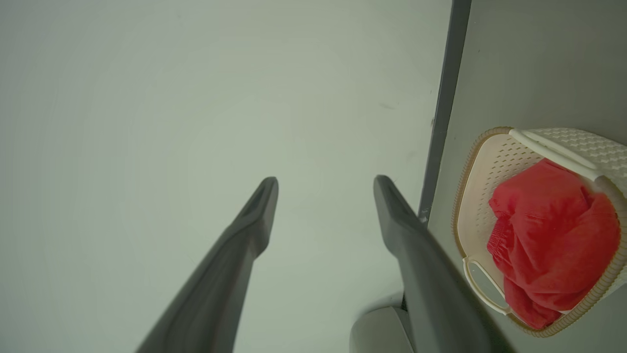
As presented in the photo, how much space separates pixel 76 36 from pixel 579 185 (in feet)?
2.712

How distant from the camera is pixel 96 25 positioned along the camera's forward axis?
1.262 feet

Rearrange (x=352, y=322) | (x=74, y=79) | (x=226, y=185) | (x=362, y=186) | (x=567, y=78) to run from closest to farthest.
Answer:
1. (x=567, y=78)
2. (x=74, y=79)
3. (x=226, y=185)
4. (x=362, y=186)
5. (x=352, y=322)

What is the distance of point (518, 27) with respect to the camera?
418 millimetres

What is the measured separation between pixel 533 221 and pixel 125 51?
0.731m

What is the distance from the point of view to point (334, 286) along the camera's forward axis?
1032 mm

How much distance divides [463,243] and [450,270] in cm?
50.7

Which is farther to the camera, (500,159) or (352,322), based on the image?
(352,322)

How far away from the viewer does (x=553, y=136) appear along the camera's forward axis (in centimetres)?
29.9

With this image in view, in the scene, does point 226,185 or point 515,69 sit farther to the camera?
point 226,185

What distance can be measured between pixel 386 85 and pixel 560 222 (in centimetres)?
41.1

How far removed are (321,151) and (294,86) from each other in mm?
186

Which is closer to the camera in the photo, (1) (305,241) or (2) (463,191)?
(2) (463,191)

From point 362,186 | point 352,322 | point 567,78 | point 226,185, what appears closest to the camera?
point 567,78

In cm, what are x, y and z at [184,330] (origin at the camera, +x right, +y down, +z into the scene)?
(-2.9, 3.5, 5.1)

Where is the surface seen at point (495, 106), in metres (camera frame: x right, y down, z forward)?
(0.389, -0.143, 0.506)

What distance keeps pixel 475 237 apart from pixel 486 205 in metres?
0.069

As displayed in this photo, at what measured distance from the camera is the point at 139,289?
0.759 m

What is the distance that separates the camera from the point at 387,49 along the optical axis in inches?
20.56

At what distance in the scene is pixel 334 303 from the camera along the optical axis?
3.653ft

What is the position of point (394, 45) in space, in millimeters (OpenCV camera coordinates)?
(174, -279, 520)

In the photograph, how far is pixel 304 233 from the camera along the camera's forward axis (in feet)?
2.668

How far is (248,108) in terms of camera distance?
53.8 cm
